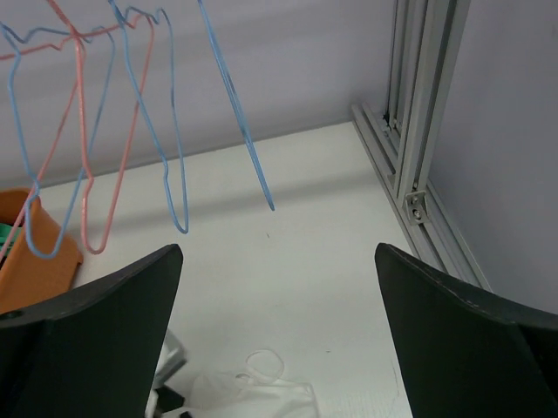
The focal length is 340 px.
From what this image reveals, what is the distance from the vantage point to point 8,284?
19.58 inches

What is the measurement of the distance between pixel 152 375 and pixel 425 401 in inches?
3.59

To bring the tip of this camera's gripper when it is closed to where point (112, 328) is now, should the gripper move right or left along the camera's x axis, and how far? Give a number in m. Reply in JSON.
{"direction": "left", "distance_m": 0.044}

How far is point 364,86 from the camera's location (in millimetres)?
794

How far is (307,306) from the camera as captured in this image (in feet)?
1.82

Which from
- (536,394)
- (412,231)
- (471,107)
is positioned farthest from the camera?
(412,231)

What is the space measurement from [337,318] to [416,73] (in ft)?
1.21

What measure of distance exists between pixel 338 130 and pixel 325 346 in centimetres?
50.8

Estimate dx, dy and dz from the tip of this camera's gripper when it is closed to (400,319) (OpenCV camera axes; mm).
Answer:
(45, 20, -28)

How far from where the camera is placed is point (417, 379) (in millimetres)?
107

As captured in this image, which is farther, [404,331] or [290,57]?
[290,57]

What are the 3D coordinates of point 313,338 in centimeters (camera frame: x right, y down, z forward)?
(5.2, 19.2, 52.2)

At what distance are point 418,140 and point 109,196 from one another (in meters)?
0.70

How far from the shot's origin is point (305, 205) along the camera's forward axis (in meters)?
0.69

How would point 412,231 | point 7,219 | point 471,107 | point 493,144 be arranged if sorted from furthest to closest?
point 7,219, point 412,231, point 471,107, point 493,144

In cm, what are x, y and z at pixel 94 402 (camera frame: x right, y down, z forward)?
(-4.6, 4.7, 8.3)

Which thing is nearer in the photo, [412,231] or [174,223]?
[412,231]

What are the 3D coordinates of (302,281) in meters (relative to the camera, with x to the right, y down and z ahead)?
(0.040, 0.118, 0.585)

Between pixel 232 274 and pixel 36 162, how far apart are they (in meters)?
0.63

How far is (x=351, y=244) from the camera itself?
615 mm

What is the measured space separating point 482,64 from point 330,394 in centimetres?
49.9

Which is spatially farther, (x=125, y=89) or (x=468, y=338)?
(x=125, y=89)

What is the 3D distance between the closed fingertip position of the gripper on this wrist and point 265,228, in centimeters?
52.1

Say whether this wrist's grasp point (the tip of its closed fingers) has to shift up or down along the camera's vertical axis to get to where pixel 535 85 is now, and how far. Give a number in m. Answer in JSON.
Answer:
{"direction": "up", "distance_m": 0.157}

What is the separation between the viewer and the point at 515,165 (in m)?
0.42

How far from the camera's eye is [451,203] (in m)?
0.62

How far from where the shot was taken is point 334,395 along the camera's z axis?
18.43 inches
